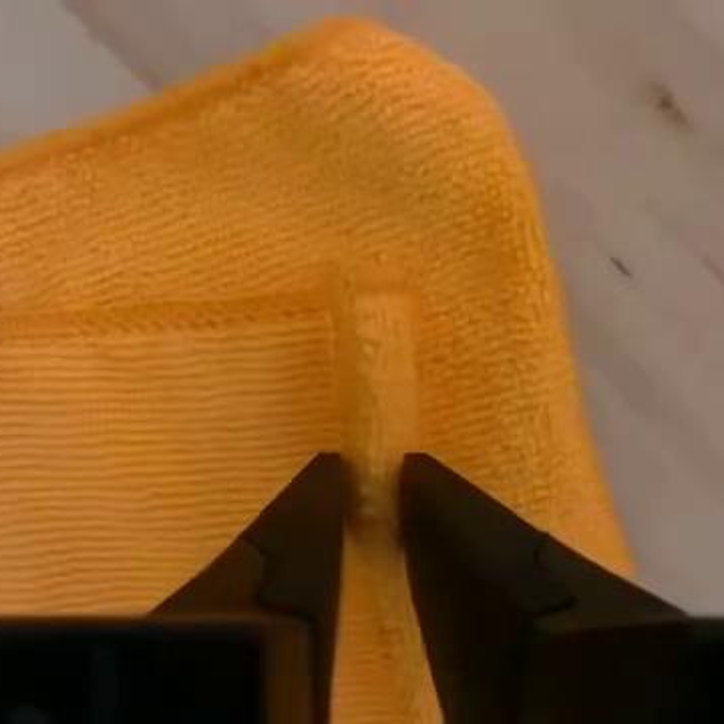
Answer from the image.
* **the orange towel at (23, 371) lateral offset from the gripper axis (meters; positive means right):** -0.063
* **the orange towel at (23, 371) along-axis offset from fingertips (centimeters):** 1.2
